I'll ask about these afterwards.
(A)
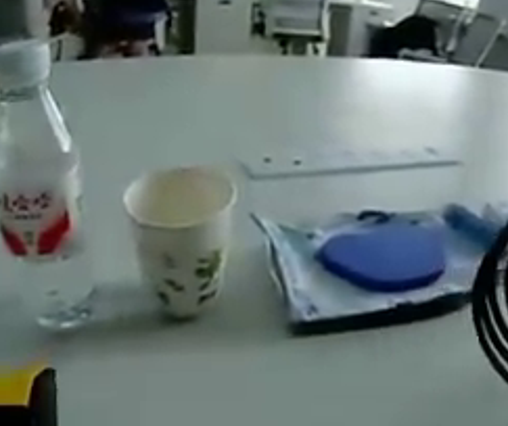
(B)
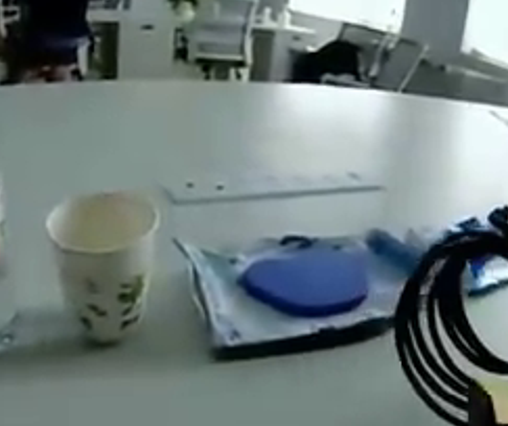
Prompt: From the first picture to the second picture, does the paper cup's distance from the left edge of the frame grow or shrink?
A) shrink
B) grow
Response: A

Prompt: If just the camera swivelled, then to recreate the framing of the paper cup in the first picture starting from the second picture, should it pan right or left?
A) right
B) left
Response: B

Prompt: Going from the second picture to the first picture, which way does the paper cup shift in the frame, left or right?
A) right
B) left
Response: A

